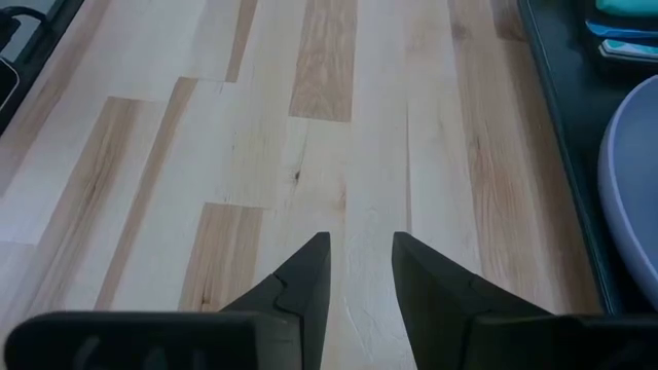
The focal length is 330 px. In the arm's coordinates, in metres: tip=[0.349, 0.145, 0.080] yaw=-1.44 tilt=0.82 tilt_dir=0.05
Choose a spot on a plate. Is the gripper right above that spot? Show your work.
Plate: pixel (632, 185)
Going straight down, the gripper lands at: (335, 290)
Error right in the picture ≈ 0.206 m
Error up in the picture ≈ 0.073 m
Picture right, in the arm's axes = (cos(yaw), sin(yaw)) = (cos(-1.44), sin(-1.44)) = (0.130, -0.991)
Picture up, in the arm's axes = (-sin(yaw), cos(yaw)) = (0.991, 0.130)
Move = error right * picture right + error up * picture up = 0.206 * (0.130, -0.991) + 0.073 * (0.991, 0.130) = (0.099, -0.195) m
New position = tip + move = (0.349, 0.145) + (0.099, -0.195) = (0.448, -0.050) m
Distance to move = sqrt(0.099^2 + (-0.195)^2) = 0.219 m
Lined up (within 0.02 m)? 0.219 >= 0.02, so no
